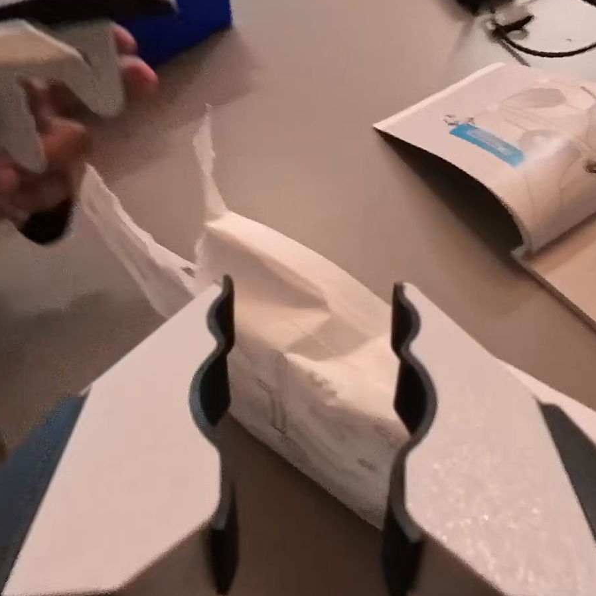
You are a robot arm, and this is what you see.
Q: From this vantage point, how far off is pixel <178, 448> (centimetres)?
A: 8.2
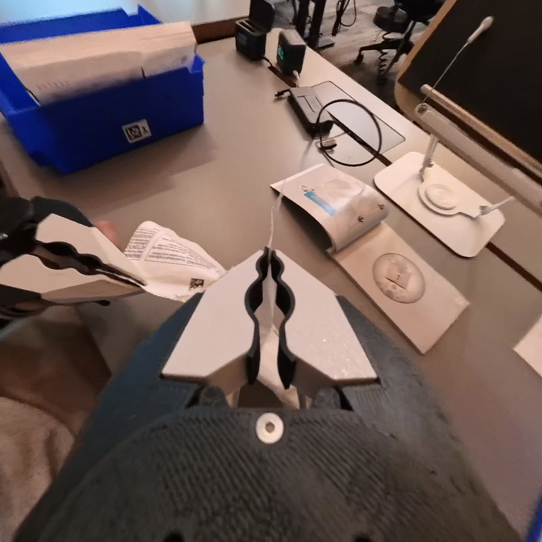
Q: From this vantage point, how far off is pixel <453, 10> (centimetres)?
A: 27.8
